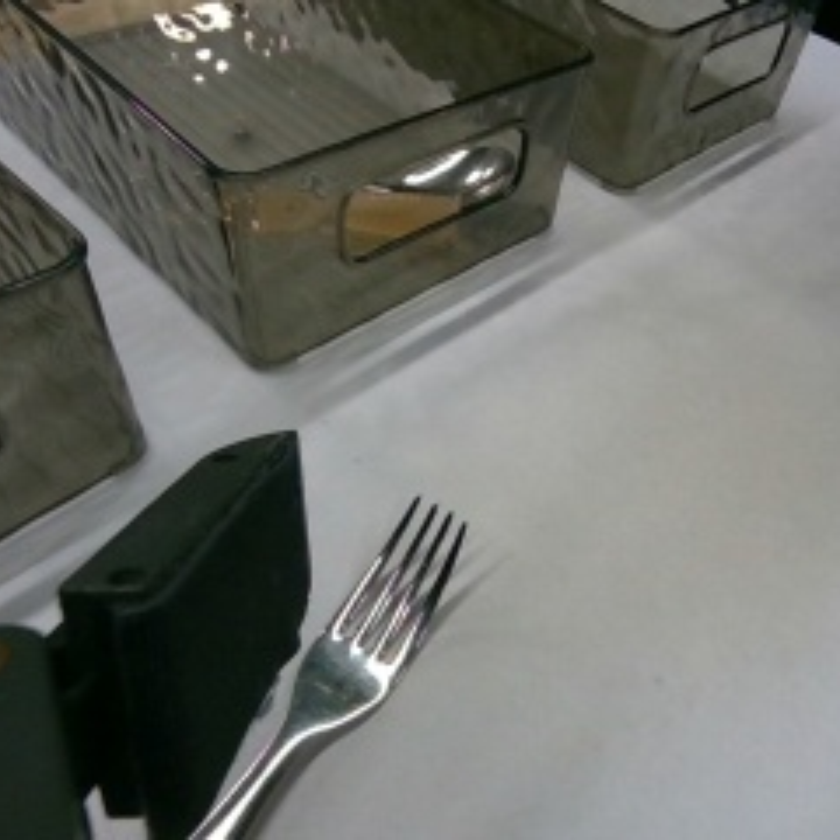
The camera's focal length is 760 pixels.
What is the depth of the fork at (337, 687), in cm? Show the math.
Physical size ≈ 2.2 cm
Opposite edges: (303, 664), (372, 712)
Size in pixels = sqrt((372 - 303)^2 + (712 - 664)^2) = 84 px
Depth = focal length * physical size / size in pixels = 760 * 2.2 / 84 = 19.9 cm
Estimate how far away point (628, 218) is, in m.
0.349
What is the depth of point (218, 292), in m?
0.243
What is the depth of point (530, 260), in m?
0.318
